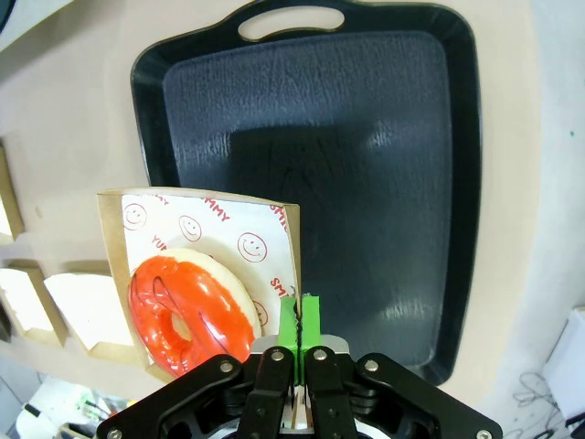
Input: What's the depth of the cardboard box at (210, 225) in this frame?
Output: About 16.6 cm.
Input: Roughly how far is the cardboard box at (210, 225) from the red donut at (193, 311) in the actual scene?
Output: About 4.5 cm.
Input: In this picture, how far from the camera is the red donut at (193, 311)?
Output: About 16.2 cm.
Input: the depth at pixel (452, 348)?
Output: About 31.8 cm.
Input: Tell me the distance between the camera and pixel (37, 277).
Output: About 38.2 cm.
